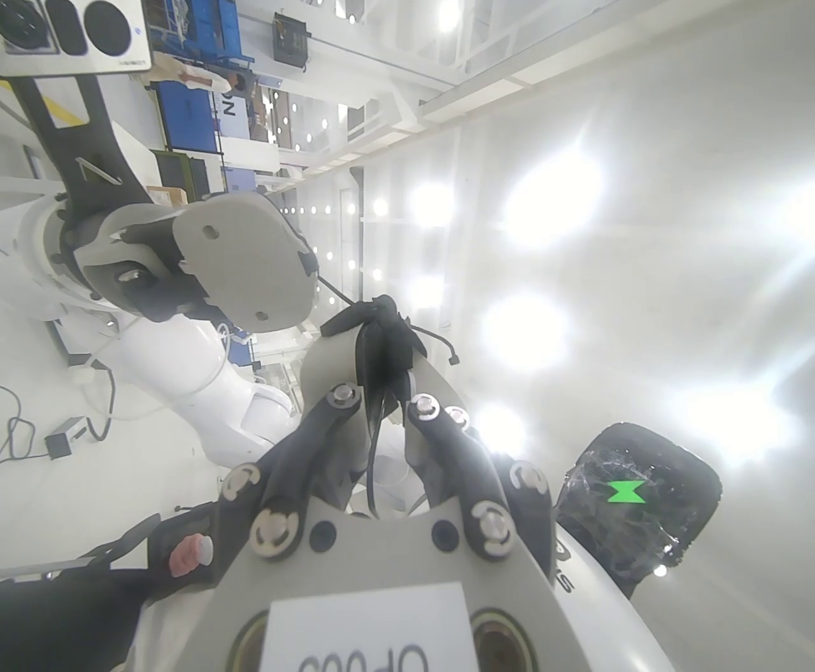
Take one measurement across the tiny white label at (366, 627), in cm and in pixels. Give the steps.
Real size ≈ 3.5 cm
Edges: (267, 627), (470, 627)
Size in the image = 470 − 267 = 203 px
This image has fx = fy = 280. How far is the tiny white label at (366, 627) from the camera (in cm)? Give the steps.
Depth = focal length × real size ÷ size in the image = 280 × 3.5 ÷ 203 = 4.8 cm
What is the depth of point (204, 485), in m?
3.522
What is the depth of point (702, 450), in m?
3.338
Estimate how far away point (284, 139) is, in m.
6.264
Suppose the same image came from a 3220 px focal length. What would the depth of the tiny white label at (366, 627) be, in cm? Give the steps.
Depth = focal length × real size ÷ size in the image = 3220 × 3.5 ÷ 203 = 55.5 cm
